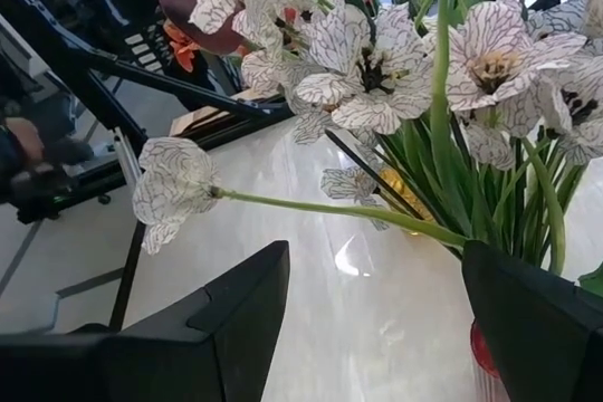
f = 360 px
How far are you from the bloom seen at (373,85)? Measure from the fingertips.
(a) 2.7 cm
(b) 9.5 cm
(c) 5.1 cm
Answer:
(c) 5.1 cm
